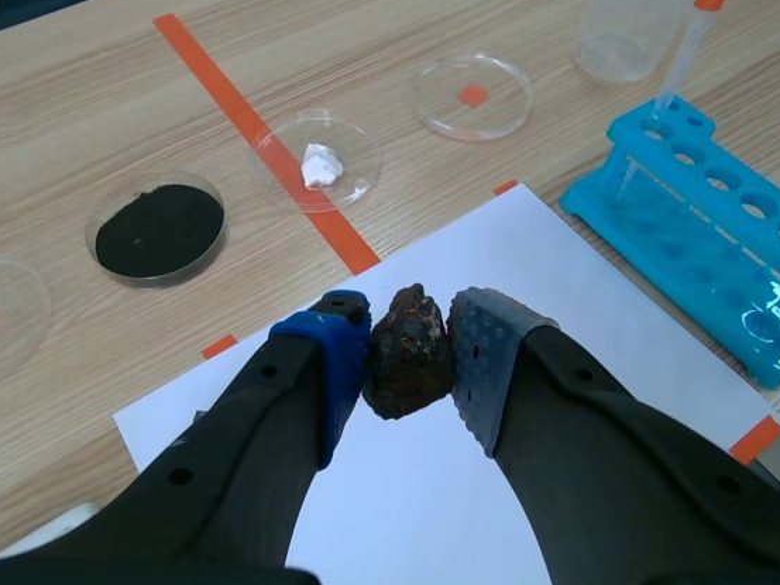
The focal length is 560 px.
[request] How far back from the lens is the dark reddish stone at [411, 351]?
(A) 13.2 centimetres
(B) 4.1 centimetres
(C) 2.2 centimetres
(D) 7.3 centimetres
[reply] A
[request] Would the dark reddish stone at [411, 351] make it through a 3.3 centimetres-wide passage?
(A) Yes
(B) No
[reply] A
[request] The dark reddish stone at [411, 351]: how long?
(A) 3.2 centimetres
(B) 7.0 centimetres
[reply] A
